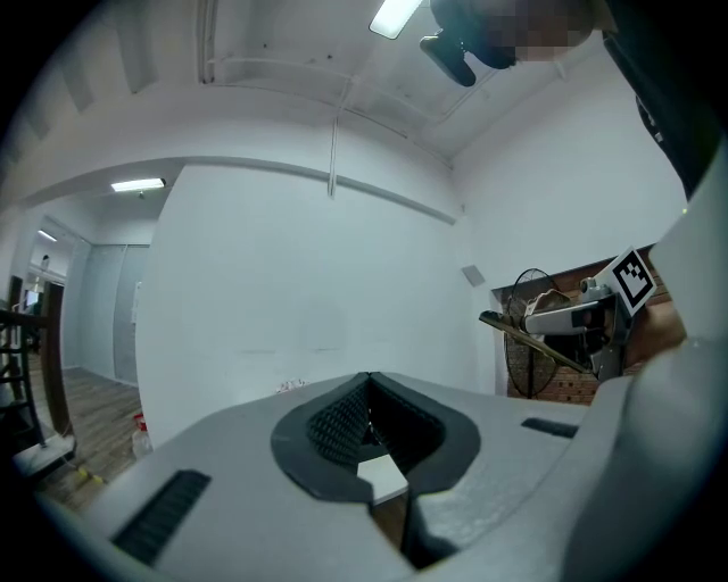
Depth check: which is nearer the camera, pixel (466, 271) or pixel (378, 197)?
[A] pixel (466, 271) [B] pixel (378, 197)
B
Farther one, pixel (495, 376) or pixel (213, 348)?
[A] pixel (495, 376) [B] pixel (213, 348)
A
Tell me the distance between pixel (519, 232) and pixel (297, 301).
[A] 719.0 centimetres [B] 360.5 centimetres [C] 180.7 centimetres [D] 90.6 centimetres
C
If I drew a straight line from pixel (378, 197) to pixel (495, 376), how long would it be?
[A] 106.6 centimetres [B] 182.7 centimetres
B
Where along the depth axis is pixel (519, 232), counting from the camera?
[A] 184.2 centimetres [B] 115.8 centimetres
B
